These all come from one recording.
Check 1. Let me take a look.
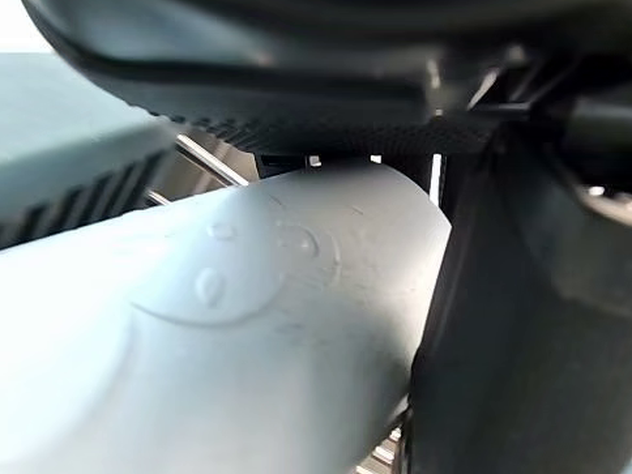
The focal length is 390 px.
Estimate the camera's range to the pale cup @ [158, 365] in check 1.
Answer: 6.1 cm.
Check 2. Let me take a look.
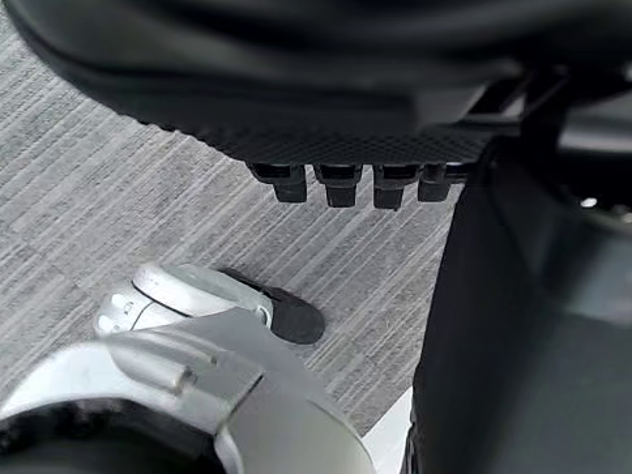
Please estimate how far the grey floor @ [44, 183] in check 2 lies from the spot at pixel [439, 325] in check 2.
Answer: 67.3 cm.
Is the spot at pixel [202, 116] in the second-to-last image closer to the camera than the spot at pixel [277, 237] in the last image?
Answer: Yes.
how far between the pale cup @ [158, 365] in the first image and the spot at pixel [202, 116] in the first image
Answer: 3.9 cm.
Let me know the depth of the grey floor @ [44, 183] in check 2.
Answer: 60.2 cm.
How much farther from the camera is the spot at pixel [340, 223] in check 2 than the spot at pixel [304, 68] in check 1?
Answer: 60.3 cm.
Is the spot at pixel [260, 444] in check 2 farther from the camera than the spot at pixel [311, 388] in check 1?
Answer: Yes.
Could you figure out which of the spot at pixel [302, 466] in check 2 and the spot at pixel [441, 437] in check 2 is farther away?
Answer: The spot at pixel [302, 466] in check 2.
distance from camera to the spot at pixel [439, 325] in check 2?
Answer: 6.9 cm.
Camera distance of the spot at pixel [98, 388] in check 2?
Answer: 10.6 cm.
